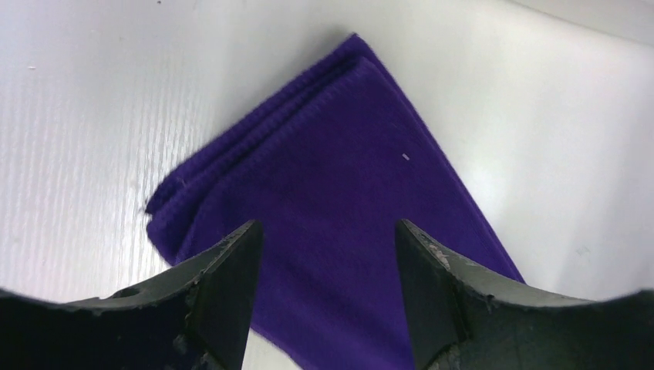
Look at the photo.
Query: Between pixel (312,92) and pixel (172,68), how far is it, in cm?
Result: About 6.9 cm.
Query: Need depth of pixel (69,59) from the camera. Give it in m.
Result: About 0.147 m.
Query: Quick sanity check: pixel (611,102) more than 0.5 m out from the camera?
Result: No.
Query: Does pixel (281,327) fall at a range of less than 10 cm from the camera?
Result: No.
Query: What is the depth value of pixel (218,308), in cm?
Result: About 9.1 cm.
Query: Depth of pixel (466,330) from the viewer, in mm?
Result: About 71 mm.
